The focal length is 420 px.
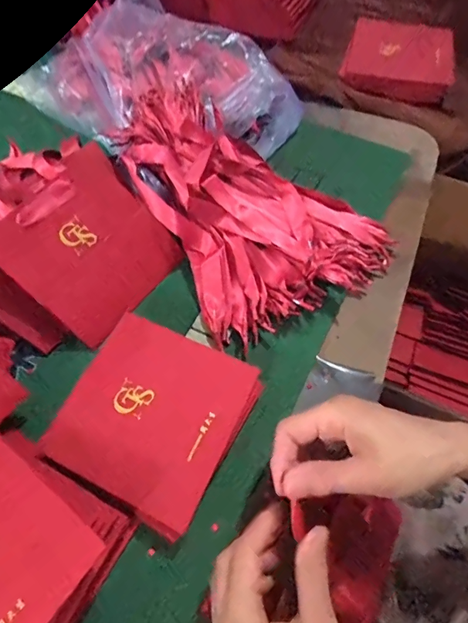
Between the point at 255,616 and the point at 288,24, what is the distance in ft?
2.25

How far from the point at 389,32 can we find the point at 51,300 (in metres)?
0.58

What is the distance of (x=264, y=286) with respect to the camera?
413 mm

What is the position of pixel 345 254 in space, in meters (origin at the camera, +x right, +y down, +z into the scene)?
(0.111, -0.056, 0.416)

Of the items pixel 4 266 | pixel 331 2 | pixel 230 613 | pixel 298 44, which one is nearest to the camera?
pixel 230 613

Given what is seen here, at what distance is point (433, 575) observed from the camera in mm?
416

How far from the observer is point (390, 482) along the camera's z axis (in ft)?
0.89

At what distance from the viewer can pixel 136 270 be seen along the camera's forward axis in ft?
1.42

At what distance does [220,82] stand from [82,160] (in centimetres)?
24.0

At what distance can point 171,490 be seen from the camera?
12.71 inches

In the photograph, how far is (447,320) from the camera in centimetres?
68.8

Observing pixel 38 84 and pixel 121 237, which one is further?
pixel 38 84

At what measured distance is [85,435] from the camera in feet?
1.12

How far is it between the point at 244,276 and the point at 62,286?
176 millimetres

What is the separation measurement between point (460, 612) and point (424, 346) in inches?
14.61

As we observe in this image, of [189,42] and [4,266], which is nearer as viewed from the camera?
[4,266]

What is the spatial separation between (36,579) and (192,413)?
153 mm

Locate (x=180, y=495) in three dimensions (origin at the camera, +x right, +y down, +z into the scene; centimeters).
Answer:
(-4.1, 14.2, 32.1)

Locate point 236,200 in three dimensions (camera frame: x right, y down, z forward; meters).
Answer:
(0.003, -0.118, 0.442)

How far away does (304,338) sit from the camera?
0.41m

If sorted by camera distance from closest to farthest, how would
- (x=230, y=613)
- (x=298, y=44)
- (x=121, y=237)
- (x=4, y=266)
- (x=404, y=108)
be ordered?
(x=230, y=613)
(x=4, y=266)
(x=121, y=237)
(x=404, y=108)
(x=298, y=44)

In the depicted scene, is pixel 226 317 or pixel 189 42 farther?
pixel 189 42

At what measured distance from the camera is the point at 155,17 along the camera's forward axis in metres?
0.56
